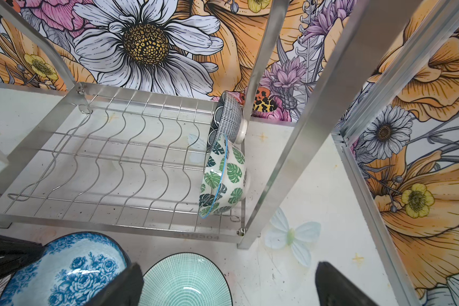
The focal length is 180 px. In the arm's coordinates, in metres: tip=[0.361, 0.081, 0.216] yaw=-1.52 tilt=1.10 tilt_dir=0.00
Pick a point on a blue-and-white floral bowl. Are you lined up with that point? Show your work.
Blue-and-white floral bowl: at (47, 290)
Going straight down, the gripper lands at: (213, 294)
Error right in the picture ~ -0.198 m
Error up in the picture ~ 0.005 m
Picture right, in the arm's axes = (cos(yaw), sin(yaw)) = (cos(-1.52), sin(-1.52)) = (0.051, -0.999)
Picture up, in the arm's axes = (-sin(yaw), cos(yaw)) = (0.999, 0.051)
Move = error right * picture right + error up * picture up = -0.198 * (0.051, -0.999) + 0.005 * (0.999, 0.051) = (-0.005, 0.198) m
Goal = tip + move = (0.361, 0.081) + (-0.005, 0.198) = (0.356, 0.279) m
Length of the move = sqrt((-0.005)**2 + 0.198**2) = 0.198 m
Lined up (within 0.02 m)? 0.198 >= 0.02, so no
